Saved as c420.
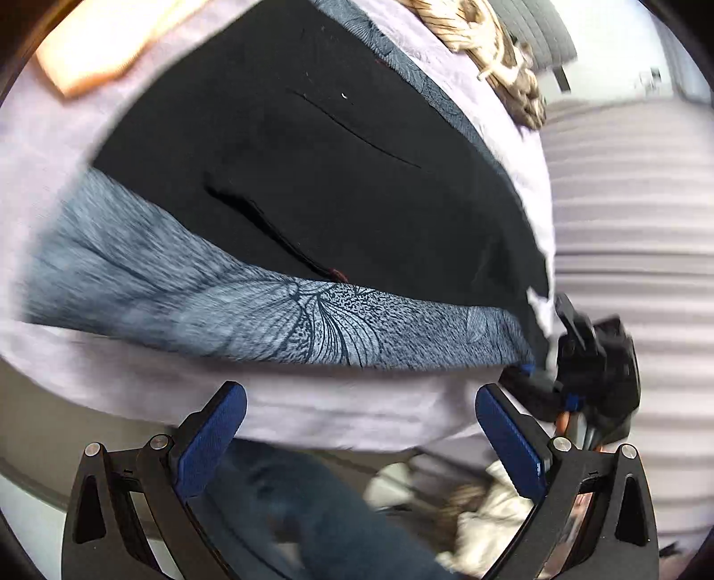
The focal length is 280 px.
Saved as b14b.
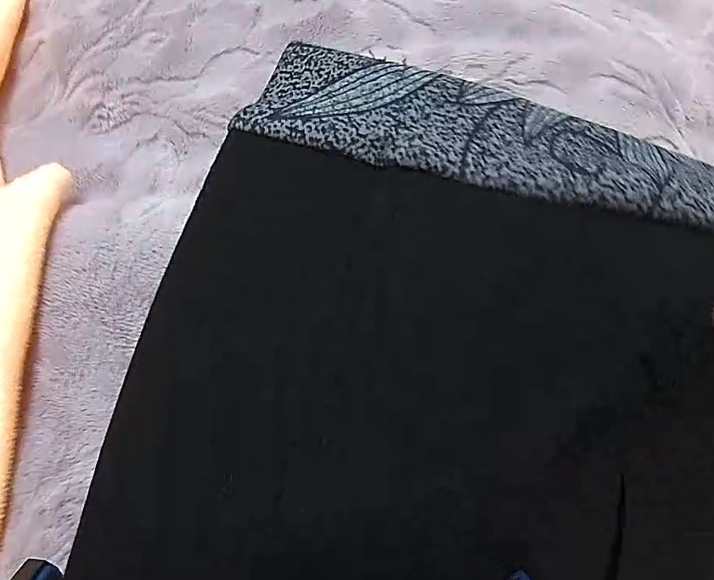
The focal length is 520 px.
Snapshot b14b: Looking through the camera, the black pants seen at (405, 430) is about 10.8cm away.
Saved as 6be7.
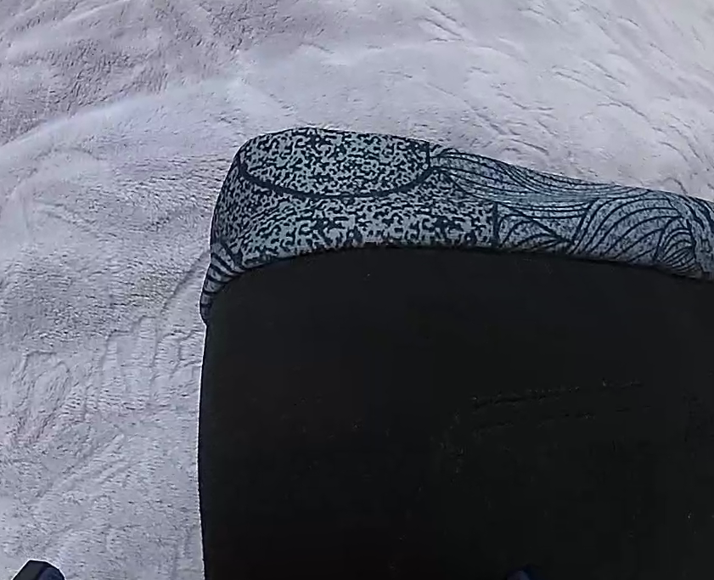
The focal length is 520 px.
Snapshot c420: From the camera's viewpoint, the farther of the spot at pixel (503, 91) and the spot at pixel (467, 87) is the spot at pixel (503, 91).
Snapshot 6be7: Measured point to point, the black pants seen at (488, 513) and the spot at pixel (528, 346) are 4.9cm apart.
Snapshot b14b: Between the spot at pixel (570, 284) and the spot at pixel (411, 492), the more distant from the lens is the spot at pixel (570, 284).
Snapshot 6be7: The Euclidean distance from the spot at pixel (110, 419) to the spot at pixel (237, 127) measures 11.4cm.
